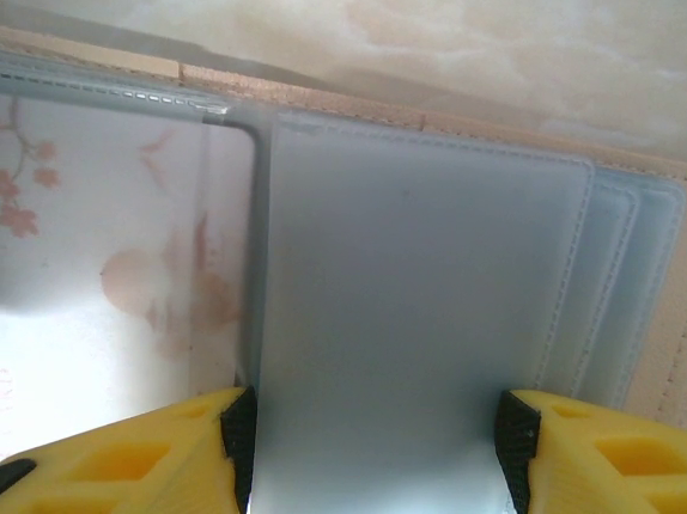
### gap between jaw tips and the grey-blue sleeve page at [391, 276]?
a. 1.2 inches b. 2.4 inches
a

